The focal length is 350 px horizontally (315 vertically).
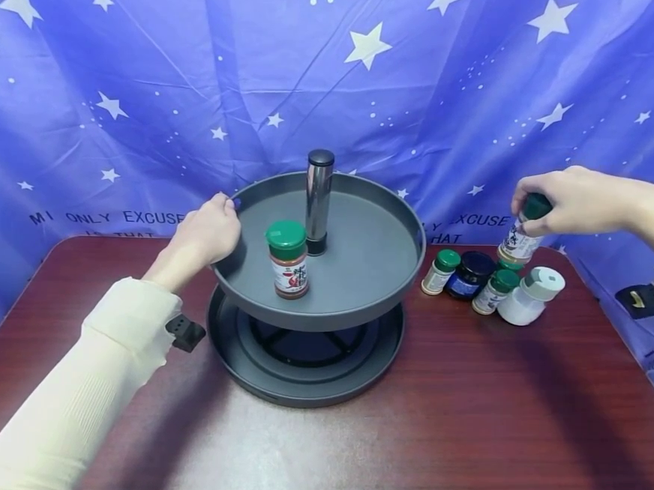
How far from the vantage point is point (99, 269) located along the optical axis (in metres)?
0.58

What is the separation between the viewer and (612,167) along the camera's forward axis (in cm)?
60.0

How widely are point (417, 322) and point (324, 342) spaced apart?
16.9cm

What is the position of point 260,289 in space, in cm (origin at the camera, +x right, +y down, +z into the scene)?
(-7.3, 5.5, 38.8)

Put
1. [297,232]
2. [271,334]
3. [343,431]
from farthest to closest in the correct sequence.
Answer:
[271,334] → [343,431] → [297,232]

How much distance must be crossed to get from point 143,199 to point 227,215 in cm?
30.3

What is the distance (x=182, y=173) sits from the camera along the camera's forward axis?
0.55m

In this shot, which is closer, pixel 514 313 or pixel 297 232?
pixel 297 232

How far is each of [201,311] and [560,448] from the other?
540 mm

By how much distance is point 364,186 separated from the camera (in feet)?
1.57

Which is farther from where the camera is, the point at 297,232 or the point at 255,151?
the point at 255,151

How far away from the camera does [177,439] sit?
441mm

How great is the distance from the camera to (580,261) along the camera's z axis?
0.69m

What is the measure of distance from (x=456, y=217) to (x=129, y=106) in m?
0.57

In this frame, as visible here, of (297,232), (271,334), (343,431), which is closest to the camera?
(297,232)

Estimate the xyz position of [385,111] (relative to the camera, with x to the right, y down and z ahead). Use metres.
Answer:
(0.075, -0.192, 0.460)

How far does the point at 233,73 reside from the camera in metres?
0.41

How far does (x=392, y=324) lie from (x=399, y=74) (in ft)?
1.33

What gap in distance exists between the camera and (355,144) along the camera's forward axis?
1.621 feet

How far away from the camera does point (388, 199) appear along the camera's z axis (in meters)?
0.46

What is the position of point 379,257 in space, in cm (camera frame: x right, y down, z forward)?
(6.1, 1.7, 42.1)

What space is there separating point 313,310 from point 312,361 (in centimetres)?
19.8
